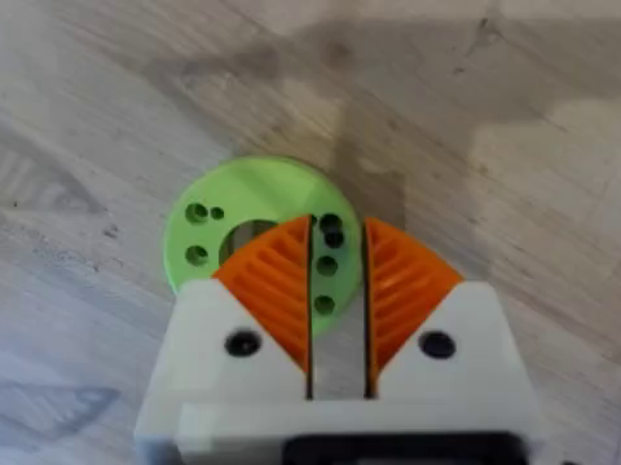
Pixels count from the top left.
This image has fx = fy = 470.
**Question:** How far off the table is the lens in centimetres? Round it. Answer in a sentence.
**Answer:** It's 21 centimetres up.

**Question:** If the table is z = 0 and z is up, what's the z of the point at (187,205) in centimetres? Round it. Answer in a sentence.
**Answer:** Its height is 2 centimetres.

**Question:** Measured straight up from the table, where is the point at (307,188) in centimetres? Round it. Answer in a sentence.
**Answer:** It's 2 centimetres up.

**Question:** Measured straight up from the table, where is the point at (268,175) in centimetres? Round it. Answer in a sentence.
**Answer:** It's 2 centimetres up.

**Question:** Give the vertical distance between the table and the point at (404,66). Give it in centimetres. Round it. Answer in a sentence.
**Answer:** It's 0 centimetres up.

